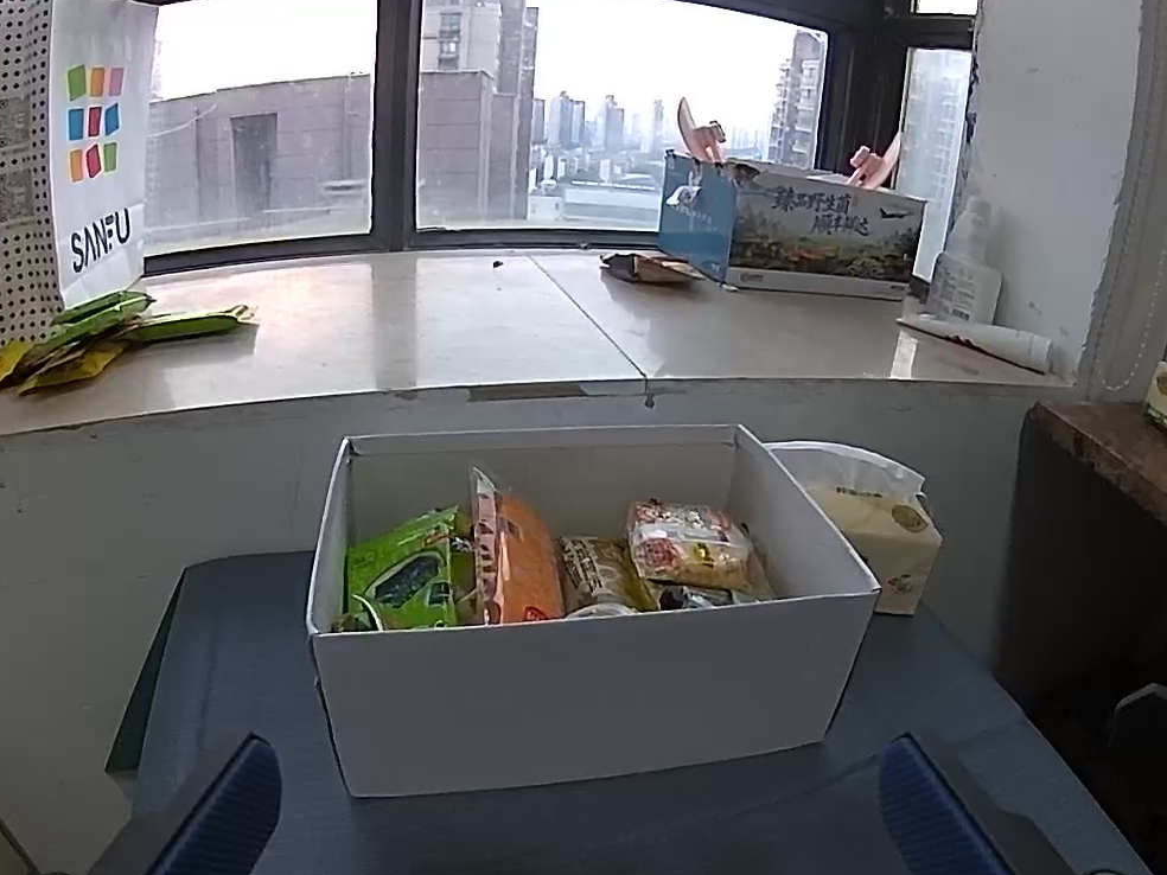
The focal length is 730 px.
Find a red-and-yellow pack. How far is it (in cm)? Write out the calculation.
Location: (693, 540)
Opposite edges: (627, 542), (753, 552)
Size in the image = sqrt((753 - 627)^2 + (552 - 542)^2) = 126 px
Real size ≈ 8.1 cm
Distance = focal length * real size / size in the image = 730 * 8.1 / 126 = 46.9 cm
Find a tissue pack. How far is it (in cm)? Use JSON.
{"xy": [882, 534], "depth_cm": 49.9}
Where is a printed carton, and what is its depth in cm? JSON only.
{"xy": [811, 231], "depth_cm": 85.2}
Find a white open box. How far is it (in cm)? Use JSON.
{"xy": [586, 694], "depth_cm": 35.3}
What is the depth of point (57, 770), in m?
0.603
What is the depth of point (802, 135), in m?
1.052
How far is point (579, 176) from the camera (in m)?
1.014
